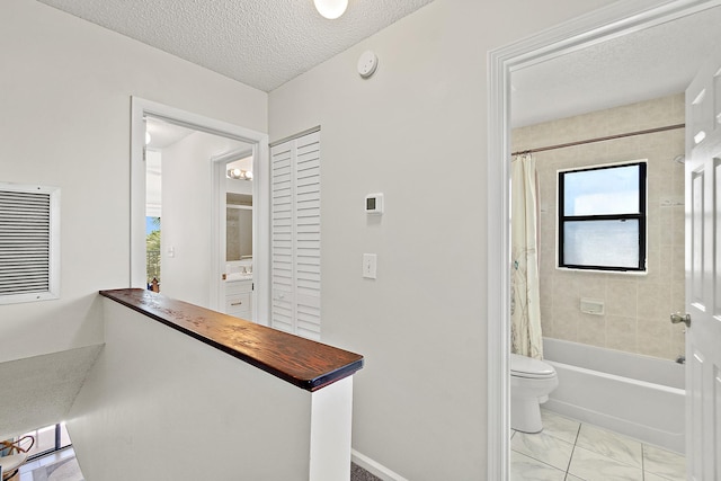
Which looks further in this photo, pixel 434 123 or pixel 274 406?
pixel 434 123

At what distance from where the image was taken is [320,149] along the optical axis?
2.12 metres

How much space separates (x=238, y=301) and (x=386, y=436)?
265 cm

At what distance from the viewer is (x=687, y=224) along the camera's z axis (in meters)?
1.40

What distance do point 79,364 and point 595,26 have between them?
9.54 ft

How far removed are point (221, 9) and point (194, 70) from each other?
2.22 feet

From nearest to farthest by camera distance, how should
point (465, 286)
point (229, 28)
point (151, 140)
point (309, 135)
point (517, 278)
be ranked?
point (465, 286)
point (229, 28)
point (309, 135)
point (517, 278)
point (151, 140)

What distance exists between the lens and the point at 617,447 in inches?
84.4

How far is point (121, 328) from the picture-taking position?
1.62 meters

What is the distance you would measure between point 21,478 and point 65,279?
1.94 metres

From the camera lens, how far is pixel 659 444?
7.02ft

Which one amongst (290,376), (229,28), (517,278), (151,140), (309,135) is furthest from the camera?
(151,140)

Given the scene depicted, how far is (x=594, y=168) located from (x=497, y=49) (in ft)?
6.62

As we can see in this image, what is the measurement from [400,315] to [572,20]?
1397 millimetres

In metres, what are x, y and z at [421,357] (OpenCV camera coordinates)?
(0.30, 0.57, 1.61)

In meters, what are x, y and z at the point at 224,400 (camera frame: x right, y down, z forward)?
(-0.37, 0.43, 0.90)

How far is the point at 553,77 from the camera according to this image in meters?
2.19

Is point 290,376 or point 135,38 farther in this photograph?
point 135,38

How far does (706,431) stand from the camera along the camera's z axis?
1.23 meters

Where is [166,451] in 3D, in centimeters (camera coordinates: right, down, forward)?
(-70, 76, 121)

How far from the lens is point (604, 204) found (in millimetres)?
2811

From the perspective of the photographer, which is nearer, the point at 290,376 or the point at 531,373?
the point at 290,376

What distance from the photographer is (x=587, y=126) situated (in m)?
2.82
